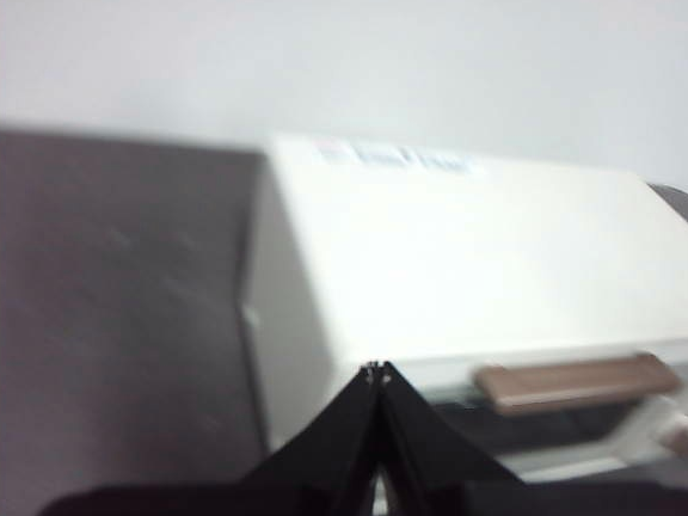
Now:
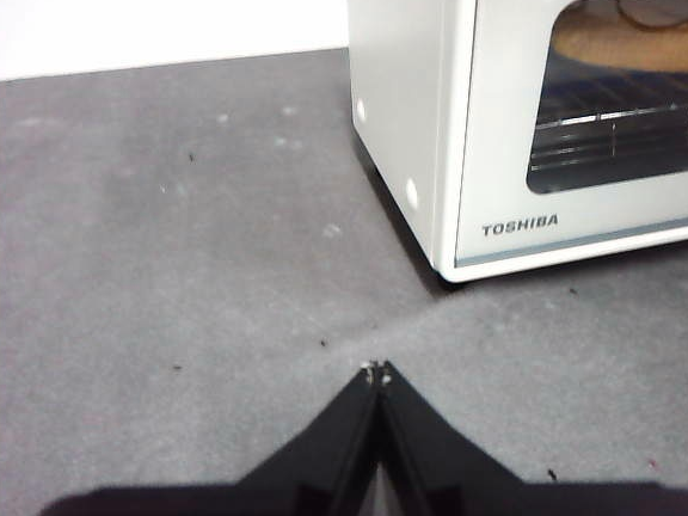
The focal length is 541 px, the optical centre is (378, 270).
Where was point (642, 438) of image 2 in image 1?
out of view
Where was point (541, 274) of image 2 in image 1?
hidden
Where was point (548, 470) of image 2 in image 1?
out of view
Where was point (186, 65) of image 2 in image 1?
[93, 147]
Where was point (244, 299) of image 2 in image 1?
hidden
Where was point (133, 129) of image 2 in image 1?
[31, 242]
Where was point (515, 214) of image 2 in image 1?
hidden
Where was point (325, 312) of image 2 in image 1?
out of view
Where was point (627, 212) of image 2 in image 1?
hidden
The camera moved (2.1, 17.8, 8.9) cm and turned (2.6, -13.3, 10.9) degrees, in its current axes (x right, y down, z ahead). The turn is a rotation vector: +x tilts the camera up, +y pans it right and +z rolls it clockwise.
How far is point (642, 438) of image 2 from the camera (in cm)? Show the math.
Same point in image 1: out of view, so can't triangulate
Depth ≈ 23.3 cm
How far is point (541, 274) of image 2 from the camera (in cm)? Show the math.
Same point in image 1: hidden, so can't triangulate
Depth ≈ 32.2 cm
